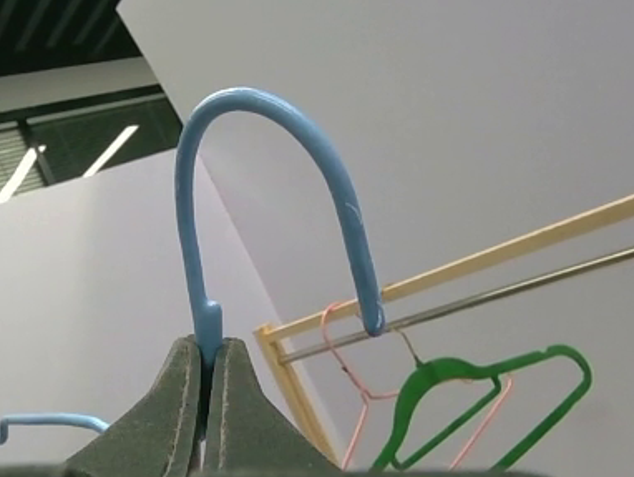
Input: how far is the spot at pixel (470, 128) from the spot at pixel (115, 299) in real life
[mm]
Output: 551 mm.
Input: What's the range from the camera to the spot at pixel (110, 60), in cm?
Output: 331.0 cm.
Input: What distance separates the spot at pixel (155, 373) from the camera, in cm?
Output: 94.8 cm.
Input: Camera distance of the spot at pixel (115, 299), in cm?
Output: 95.2 cm.
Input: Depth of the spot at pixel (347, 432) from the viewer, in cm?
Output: 109.7 cm.
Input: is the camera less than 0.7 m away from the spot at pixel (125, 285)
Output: No.
